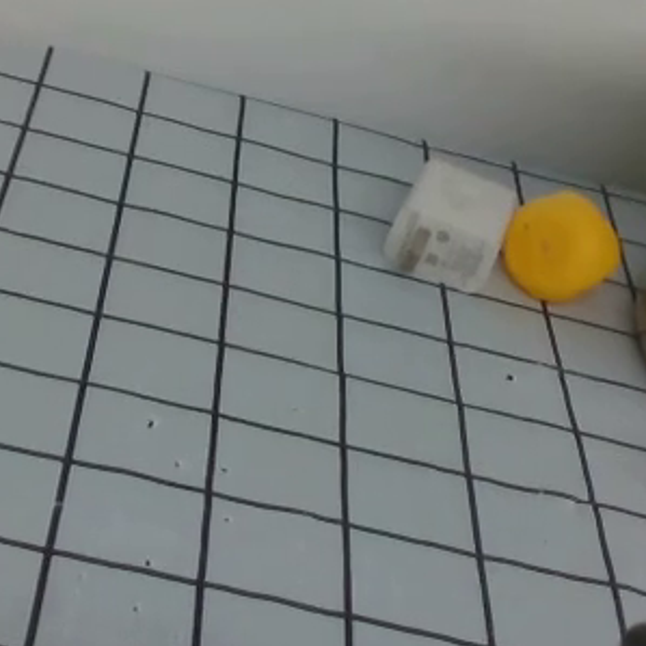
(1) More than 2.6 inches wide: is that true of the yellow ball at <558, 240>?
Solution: no
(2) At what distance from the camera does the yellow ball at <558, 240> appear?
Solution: Close to 60.7 centimeters.
